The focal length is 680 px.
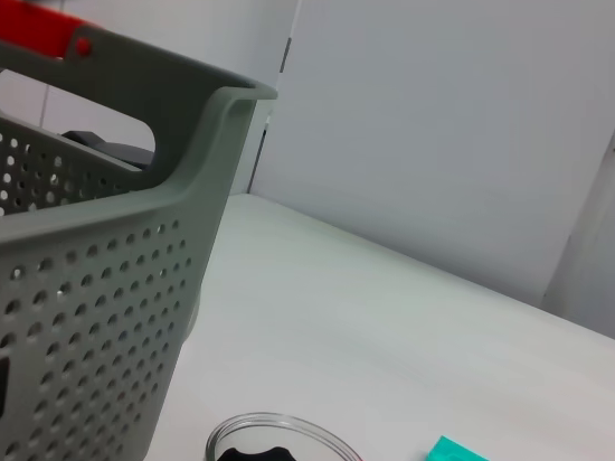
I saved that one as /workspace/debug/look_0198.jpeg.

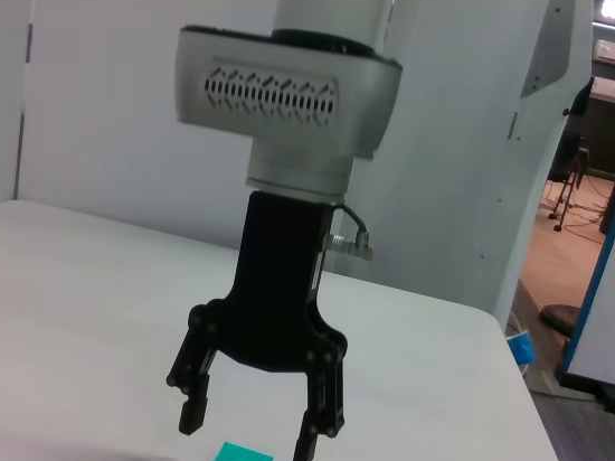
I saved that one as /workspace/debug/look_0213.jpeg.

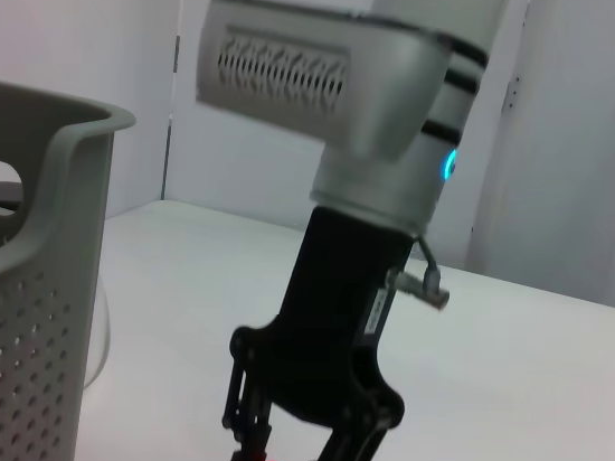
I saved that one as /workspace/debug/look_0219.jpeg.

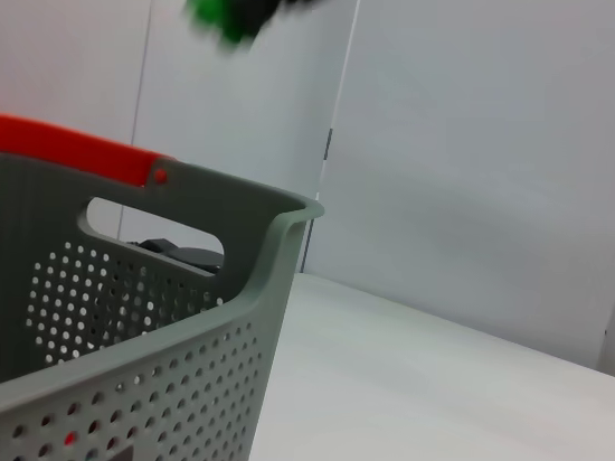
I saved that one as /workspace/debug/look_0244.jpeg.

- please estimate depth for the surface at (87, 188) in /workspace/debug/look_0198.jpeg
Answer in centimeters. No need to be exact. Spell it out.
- Thirty-six centimetres.
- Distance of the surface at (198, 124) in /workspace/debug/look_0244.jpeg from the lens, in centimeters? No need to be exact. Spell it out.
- Sixty-five centimetres.
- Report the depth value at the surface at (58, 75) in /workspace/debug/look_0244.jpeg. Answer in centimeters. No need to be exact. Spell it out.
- Forty-nine centimetres.
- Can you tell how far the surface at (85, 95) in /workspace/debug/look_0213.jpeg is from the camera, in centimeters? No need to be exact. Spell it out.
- Seventy-eight centimetres.
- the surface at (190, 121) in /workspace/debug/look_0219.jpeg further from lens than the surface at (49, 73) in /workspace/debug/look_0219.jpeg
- Yes.
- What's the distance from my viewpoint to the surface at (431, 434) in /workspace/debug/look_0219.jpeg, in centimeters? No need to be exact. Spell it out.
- Forty-four centimetres.
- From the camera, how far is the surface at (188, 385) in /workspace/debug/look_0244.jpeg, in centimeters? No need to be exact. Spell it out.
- Twenty-seven centimetres.
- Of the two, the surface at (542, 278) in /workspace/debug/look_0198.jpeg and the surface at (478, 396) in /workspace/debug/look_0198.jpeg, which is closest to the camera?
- The surface at (478, 396) in /workspace/debug/look_0198.jpeg.
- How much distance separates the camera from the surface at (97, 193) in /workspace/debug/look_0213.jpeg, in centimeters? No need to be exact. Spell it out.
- Eighty-one centimetres.
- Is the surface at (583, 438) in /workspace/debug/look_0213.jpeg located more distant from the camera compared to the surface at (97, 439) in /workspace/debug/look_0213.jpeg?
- Yes.
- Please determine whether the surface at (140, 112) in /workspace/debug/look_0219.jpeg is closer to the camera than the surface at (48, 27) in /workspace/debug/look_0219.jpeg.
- No.
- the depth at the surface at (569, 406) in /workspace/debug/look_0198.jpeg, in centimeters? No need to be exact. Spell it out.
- Fifty-five centimetres.
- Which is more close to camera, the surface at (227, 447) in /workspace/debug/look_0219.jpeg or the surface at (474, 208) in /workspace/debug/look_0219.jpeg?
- The surface at (227, 447) in /workspace/debug/look_0219.jpeg.
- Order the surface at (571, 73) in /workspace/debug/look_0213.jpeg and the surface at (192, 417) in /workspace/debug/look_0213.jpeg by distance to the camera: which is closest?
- The surface at (192, 417) in /workspace/debug/look_0213.jpeg.
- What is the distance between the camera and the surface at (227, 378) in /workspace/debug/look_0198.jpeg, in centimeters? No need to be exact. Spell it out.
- Forty-three centimetres.
